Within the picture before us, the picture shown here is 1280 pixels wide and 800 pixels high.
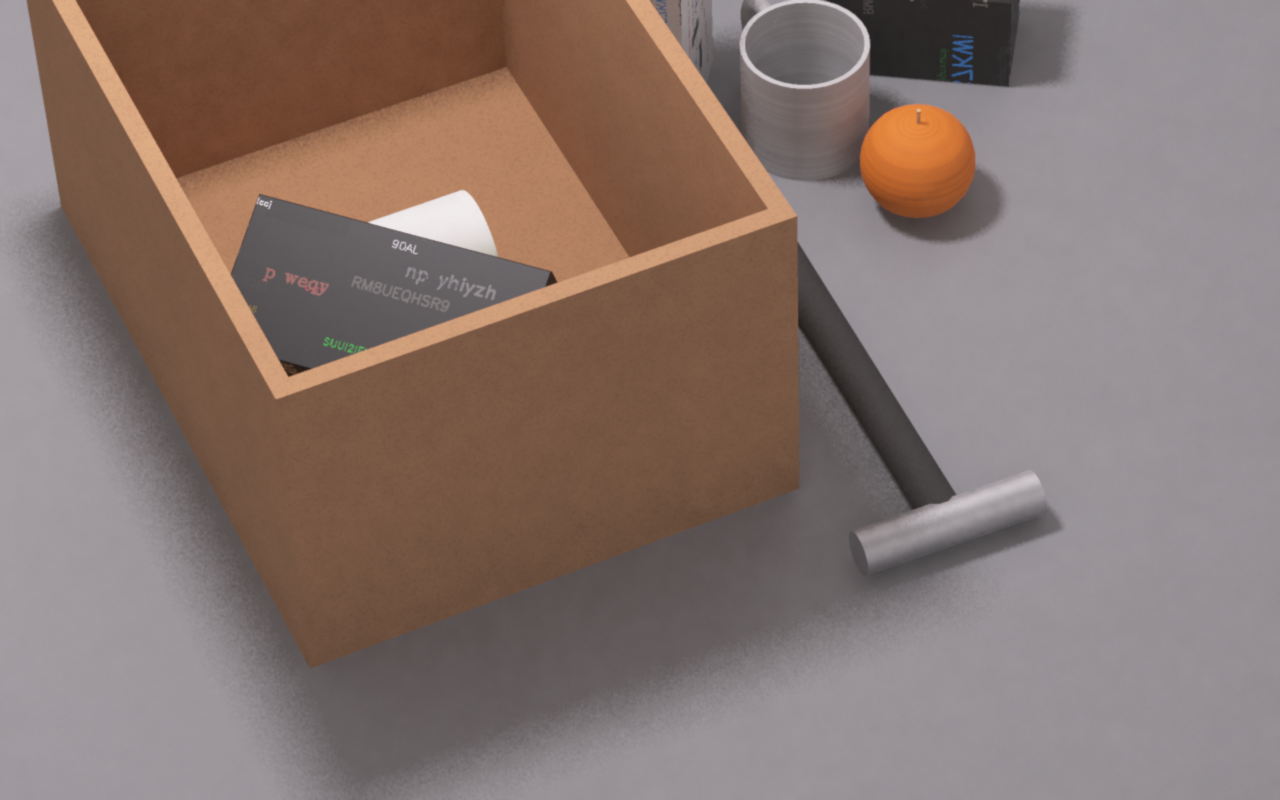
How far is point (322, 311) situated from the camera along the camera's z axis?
271.2 cm

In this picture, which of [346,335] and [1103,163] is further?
[1103,163]

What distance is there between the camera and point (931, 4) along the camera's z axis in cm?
291.7

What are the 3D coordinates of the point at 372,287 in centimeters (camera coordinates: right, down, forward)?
(-15.0, -6.3, 271.2)

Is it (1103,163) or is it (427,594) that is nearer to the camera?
(427,594)

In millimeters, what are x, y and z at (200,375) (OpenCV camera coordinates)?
(-243, -14, 2676)

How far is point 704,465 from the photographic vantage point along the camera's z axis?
2692 mm

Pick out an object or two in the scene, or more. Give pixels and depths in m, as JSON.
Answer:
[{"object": "mug", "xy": [804, 87], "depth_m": 2.853}]

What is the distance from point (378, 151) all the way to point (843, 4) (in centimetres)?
29.6

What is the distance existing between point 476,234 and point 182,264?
22.8 centimetres

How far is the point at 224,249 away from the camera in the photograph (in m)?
2.881

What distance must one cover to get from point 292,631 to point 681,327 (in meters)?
0.282

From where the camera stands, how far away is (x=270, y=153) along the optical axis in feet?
9.628

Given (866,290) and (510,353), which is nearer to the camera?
(510,353)

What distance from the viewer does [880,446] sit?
8.991 feet

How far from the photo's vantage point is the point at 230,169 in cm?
292.6

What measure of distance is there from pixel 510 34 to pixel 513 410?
1.389 feet

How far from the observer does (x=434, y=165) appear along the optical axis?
9.592 feet
